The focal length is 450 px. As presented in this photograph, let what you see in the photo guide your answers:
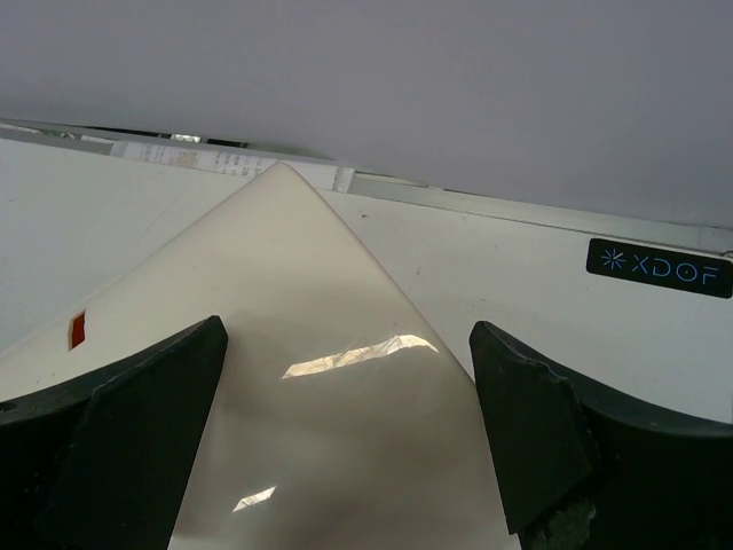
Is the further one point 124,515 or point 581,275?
point 581,275

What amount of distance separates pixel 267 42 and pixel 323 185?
0.153 meters

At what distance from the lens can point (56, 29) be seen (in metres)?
0.422

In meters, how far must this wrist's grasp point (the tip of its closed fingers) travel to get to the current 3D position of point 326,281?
0.022

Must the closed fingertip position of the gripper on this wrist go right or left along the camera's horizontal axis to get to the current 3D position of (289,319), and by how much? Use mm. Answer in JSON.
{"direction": "left", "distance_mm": 21}

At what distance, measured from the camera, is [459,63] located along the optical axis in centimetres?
32.4

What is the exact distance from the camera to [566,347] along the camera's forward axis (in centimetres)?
36.8

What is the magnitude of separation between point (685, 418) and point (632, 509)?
0.021m

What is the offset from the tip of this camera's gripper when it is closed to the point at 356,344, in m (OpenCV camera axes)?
(0.003, 0.004, 0.000)

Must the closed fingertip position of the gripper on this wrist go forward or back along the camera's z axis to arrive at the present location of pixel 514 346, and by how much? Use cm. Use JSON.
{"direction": "back", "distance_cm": 3.0}

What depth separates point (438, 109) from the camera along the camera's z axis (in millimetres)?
375

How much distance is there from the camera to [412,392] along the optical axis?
146 mm

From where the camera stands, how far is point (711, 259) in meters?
0.373

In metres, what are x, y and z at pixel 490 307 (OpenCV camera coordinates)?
(0.108, 0.023, 0.392)

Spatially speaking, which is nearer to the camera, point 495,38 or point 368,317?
point 368,317

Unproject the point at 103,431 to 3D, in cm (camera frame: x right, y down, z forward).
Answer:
(-4.8, 2.7, 8.1)

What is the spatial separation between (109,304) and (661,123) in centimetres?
36.3

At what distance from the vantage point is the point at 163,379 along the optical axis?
105 millimetres

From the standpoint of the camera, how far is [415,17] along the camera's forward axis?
0.300 metres

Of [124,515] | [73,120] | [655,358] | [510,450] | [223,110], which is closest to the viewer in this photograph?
[124,515]

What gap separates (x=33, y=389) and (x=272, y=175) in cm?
12.2

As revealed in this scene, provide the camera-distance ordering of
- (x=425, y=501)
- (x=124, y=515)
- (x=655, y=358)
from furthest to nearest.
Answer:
(x=655, y=358)
(x=425, y=501)
(x=124, y=515)

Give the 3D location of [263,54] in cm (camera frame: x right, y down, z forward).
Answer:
(-8.7, -19.2, 37.5)

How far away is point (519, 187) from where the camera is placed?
0.437 metres

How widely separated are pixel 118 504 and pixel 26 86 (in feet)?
2.095

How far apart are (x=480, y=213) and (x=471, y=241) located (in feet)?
0.116

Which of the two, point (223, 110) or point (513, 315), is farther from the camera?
point (223, 110)
